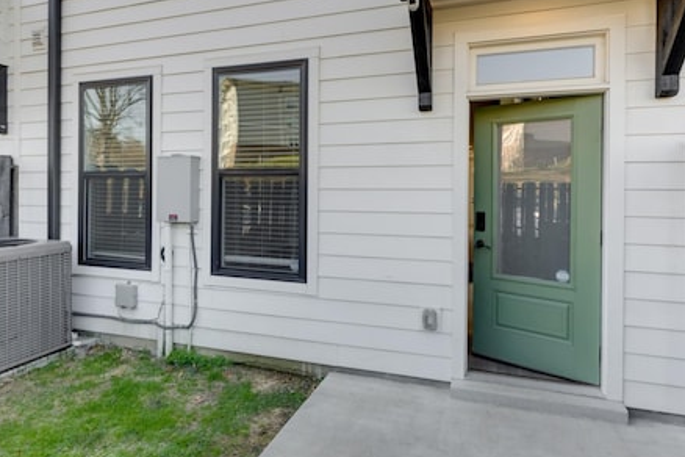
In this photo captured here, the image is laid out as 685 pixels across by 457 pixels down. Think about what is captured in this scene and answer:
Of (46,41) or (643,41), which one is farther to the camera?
(46,41)

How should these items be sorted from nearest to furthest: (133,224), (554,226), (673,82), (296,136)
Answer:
(673,82)
(554,226)
(296,136)
(133,224)

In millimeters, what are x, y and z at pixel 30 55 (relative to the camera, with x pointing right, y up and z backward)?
(-2936, 1646, -4169)

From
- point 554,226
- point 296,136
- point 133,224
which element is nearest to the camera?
point 554,226

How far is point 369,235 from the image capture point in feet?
10.2

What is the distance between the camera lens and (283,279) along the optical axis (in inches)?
134

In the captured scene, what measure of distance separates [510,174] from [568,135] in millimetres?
434

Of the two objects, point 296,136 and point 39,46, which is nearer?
point 296,136

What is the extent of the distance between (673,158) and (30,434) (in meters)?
4.00

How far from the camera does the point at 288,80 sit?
331cm

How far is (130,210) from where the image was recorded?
12.9 feet

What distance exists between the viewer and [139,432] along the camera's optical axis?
8.62ft

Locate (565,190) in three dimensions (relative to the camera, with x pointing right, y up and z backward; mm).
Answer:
(1447, 255, -2763)

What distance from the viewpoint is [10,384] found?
3.31 m

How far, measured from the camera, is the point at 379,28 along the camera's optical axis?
9.74 ft

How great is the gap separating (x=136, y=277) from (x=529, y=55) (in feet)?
11.6

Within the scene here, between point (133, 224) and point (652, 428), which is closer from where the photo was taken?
point (652, 428)

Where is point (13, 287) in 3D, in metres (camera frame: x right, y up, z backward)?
(-2.45, -0.42, -3.42)

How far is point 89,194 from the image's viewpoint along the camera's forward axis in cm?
410

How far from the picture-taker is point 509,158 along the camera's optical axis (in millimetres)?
2942

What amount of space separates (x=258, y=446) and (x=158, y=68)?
2995 mm

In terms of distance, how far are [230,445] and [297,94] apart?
2.34 metres

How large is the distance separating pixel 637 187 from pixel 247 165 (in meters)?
2.70
